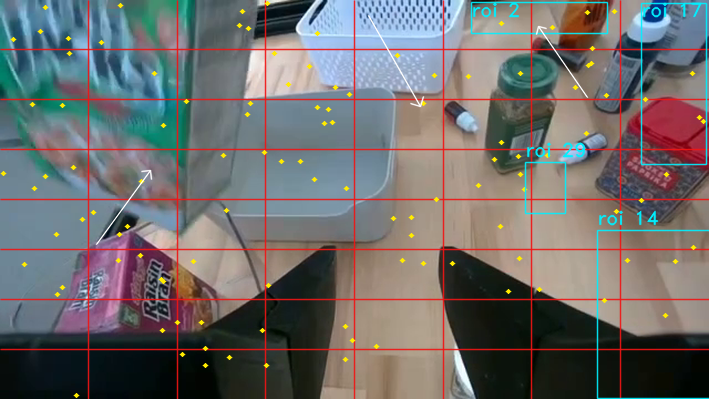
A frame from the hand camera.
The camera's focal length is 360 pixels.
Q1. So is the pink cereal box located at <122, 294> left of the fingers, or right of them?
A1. left

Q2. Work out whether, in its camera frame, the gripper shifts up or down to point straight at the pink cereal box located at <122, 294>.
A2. down

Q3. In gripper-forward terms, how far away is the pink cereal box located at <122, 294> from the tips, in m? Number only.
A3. 0.094

